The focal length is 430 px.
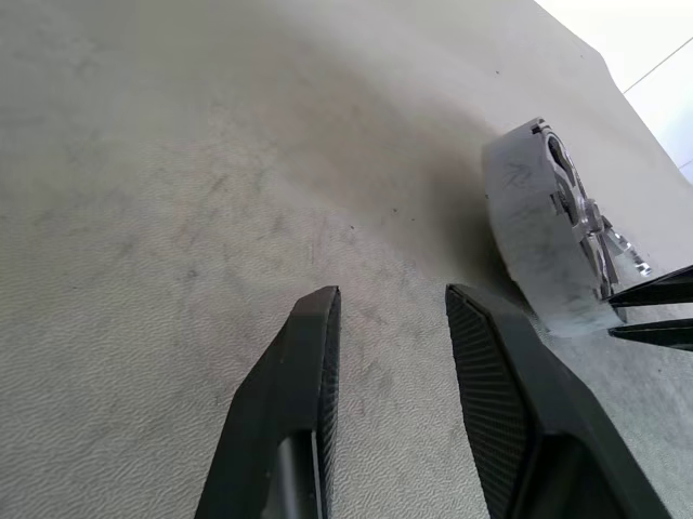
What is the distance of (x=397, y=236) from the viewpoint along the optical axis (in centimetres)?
17.6

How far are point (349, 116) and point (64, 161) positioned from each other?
0.125 m

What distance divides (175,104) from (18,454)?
115 mm

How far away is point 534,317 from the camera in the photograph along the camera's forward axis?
19.5cm

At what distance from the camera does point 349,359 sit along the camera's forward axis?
0.435 ft

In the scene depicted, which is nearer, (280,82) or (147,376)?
(147,376)

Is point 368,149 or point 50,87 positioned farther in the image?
point 368,149

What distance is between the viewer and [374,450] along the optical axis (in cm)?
12.1

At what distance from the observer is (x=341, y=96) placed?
0.208m

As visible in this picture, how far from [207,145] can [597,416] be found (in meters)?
0.136

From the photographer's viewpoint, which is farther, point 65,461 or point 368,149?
point 368,149

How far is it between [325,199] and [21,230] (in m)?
0.096

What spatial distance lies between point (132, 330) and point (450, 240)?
0.455ft

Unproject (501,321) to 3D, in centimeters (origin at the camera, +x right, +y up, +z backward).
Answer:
(2.8, -1.0, -7.7)

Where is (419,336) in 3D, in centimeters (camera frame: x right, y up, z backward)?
(2.6, -2.6, -15.4)

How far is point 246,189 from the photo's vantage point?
146 mm

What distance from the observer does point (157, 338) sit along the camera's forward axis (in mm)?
107

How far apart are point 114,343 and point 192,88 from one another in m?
0.101

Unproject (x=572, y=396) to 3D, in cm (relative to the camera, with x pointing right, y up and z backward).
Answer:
(3.5, -2.0, -6.5)

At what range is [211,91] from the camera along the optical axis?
6.35 inches

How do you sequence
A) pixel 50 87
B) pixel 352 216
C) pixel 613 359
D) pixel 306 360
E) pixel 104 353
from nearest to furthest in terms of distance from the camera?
pixel 306 360, pixel 104 353, pixel 50 87, pixel 352 216, pixel 613 359

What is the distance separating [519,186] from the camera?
0.588ft

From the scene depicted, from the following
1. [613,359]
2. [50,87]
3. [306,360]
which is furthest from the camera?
[613,359]
